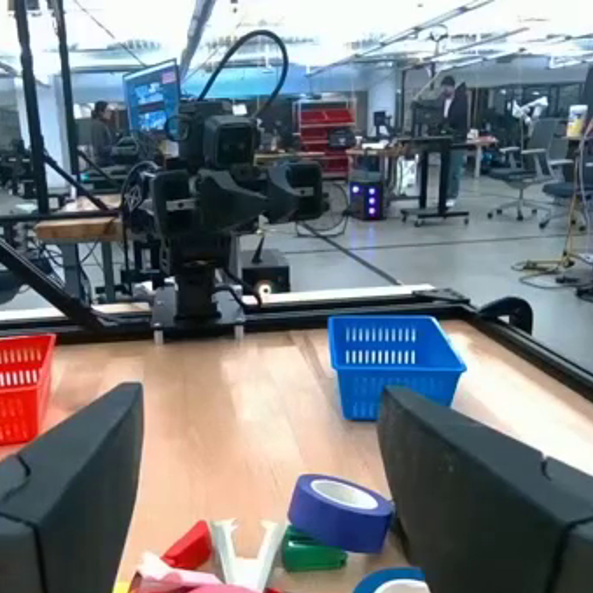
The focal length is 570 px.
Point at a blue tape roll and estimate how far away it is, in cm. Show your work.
Position in the image: (341, 513)
Edges: (293, 500), (387, 528)
Apparent span = √((387 − 293)² + (528 − 500)²) = 98 px
Real span ≈ 5.7 cm
Depth = focal length × real span / apparent span = 570 × 5.7 / 98 = 33.2 cm
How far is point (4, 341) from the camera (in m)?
0.620
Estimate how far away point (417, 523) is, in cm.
9.0
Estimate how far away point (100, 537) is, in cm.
7.9
